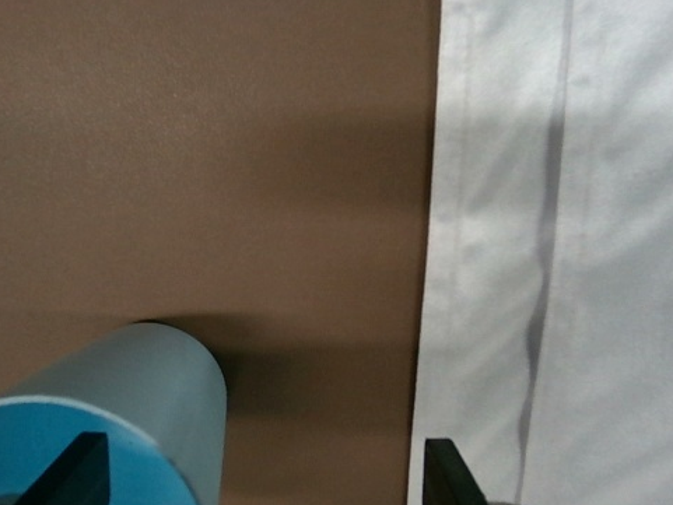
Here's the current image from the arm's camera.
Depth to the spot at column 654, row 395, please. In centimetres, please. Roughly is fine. approximately 21 centimetres
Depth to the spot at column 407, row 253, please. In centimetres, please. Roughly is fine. approximately 20 centimetres
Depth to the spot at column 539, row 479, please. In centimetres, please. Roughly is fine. approximately 22 centimetres
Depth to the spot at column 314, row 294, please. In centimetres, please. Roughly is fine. approximately 20 centimetres
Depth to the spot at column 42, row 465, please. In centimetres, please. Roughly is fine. approximately 18 centimetres
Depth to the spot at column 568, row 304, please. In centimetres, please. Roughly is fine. approximately 20 centimetres
